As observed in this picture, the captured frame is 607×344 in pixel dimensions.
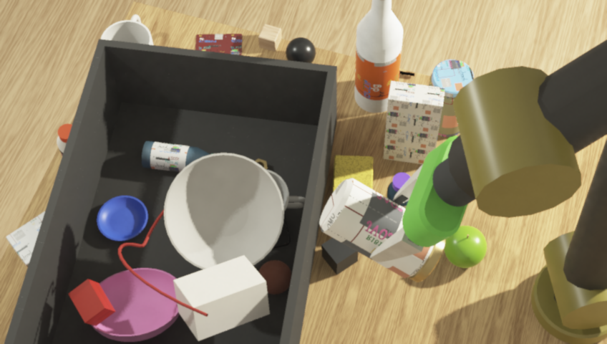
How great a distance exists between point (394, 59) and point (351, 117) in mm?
165

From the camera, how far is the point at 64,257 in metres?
1.71

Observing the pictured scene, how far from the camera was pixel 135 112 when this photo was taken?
6.294 feet

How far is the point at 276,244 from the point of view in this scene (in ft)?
5.81

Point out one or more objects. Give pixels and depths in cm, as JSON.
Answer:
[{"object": "bowl", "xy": [223, 211], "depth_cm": 169.1}, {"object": "ball", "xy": [300, 50], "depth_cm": 191.8}]

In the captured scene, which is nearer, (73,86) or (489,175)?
(489,175)

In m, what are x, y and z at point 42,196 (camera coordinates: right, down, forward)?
(-0.445, 0.042, 1.840)

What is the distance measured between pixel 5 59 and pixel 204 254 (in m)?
1.43

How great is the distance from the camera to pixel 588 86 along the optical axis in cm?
108.2

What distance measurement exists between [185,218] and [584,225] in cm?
60.6

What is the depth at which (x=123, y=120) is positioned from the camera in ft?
6.27

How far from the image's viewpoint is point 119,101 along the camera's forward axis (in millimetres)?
1913

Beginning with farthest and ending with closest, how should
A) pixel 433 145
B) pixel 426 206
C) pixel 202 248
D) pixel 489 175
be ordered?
pixel 433 145
pixel 202 248
pixel 426 206
pixel 489 175

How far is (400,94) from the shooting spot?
1.71 metres

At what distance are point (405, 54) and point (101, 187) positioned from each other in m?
1.23

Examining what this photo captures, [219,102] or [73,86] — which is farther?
[73,86]

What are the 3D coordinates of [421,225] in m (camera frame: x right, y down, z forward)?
(0.134, 0.060, 1.219)

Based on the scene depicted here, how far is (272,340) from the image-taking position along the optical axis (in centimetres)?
169.8
